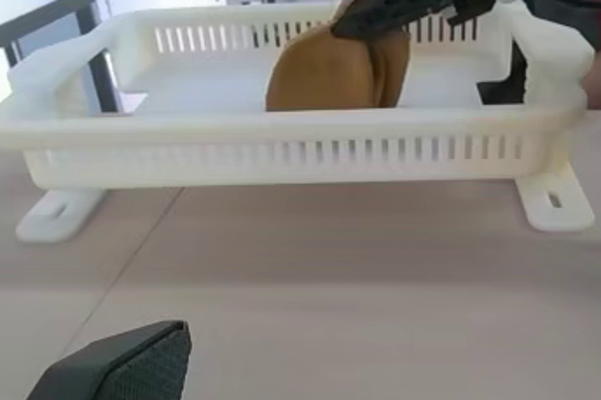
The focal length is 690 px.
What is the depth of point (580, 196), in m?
0.47
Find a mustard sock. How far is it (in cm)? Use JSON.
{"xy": [332, 67], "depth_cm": 43.8}
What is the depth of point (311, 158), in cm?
38.0
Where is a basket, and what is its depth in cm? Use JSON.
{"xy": [287, 144], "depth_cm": 37.5}
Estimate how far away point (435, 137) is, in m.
0.36
